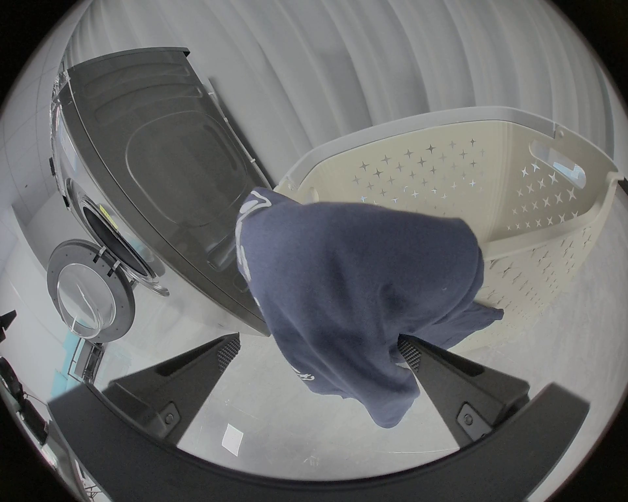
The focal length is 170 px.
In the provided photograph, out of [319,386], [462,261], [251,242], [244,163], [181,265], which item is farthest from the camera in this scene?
[244,163]

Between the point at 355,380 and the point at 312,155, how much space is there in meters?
0.287

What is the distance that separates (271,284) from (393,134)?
0.289 meters

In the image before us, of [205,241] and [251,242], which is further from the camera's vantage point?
[205,241]

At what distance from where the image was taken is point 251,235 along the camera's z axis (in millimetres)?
88

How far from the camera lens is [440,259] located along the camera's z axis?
6.3 cm

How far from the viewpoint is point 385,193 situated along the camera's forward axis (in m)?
0.297

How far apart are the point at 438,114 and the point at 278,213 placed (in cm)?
30.9

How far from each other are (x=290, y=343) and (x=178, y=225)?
308mm

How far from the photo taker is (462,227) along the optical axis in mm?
66

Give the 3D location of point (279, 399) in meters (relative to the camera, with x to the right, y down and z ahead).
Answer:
(-0.082, 0.353, 0.314)

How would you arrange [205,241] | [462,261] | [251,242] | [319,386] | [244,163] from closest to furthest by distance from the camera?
[462,261] → [251,242] → [319,386] → [205,241] → [244,163]

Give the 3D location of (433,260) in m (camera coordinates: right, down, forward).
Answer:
(0.050, 0.005, 0.063)

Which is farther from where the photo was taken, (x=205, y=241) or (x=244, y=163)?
(x=244, y=163)

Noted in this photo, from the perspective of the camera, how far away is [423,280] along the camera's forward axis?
0.064 metres

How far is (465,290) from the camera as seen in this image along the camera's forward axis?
2.54 inches

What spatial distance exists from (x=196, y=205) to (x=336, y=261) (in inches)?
14.01

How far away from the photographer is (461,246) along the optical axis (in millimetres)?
62

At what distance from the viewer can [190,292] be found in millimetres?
307

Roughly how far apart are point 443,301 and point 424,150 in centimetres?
27.5

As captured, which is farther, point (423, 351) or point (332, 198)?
point (332, 198)

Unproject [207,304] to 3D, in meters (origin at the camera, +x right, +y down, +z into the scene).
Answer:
(-0.245, 0.125, 0.338)

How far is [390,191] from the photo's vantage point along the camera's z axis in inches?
11.47
